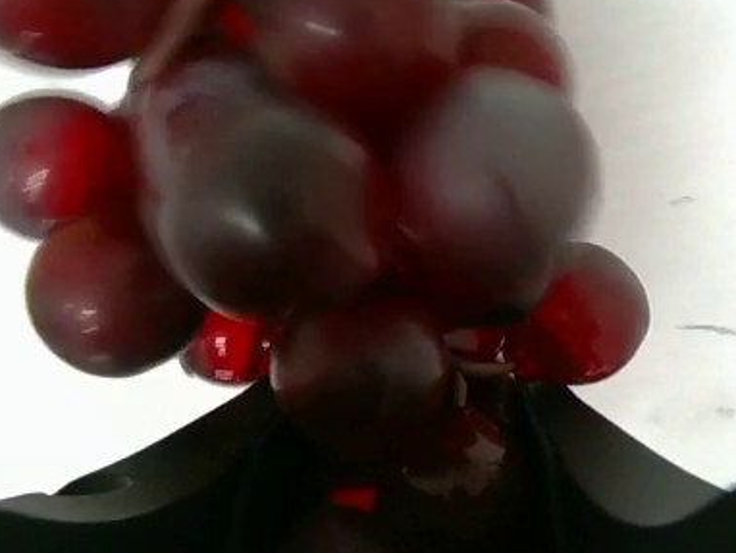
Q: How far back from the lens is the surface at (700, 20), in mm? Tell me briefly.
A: The surface at (700, 20) appears at a camera distance of 173 mm.
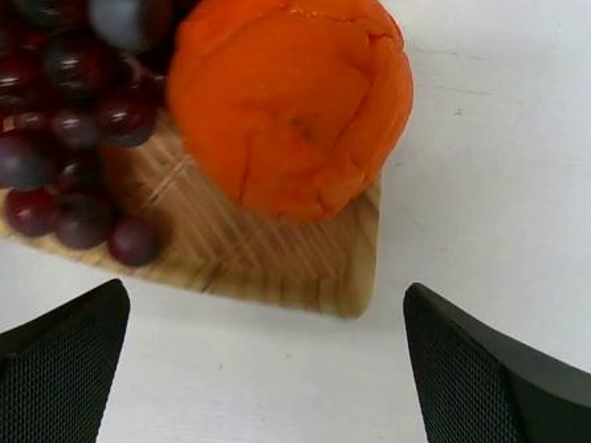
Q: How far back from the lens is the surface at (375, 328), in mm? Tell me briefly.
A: The surface at (375, 328) appears at a camera distance of 265 mm.
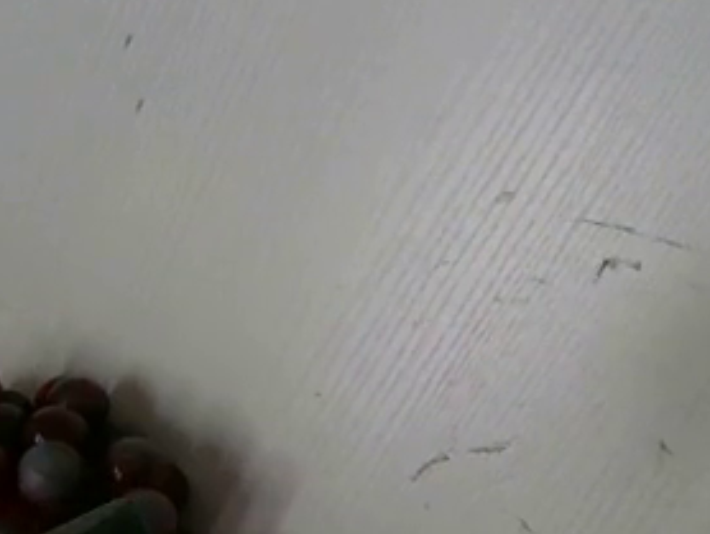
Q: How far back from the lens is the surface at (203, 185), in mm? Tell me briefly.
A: The surface at (203, 185) appears at a camera distance of 349 mm.
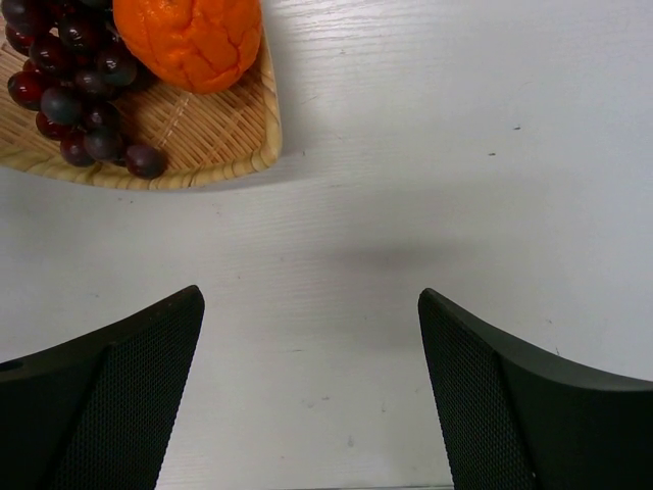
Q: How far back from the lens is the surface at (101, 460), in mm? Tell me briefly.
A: The surface at (101, 460) appears at a camera distance of 85 mm.
